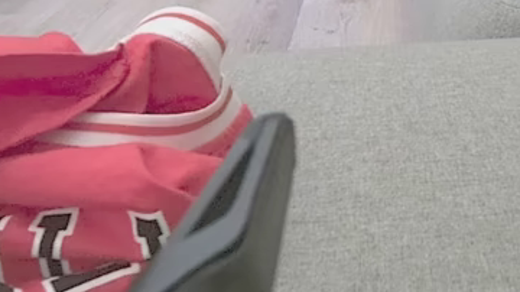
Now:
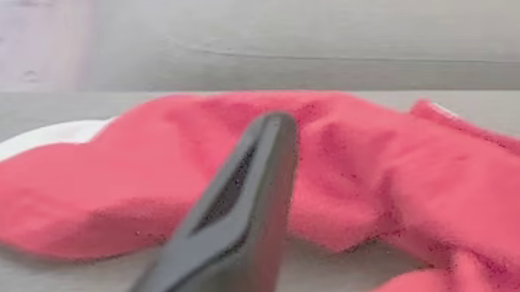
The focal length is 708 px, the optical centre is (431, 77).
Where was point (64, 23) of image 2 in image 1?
[379, 14]
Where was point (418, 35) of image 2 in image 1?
out of view
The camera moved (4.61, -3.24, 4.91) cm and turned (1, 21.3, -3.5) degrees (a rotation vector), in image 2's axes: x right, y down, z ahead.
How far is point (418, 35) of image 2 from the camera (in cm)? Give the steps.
In image 1: out of view, so can't triangulate
Estimated depth: about 67.3 cm
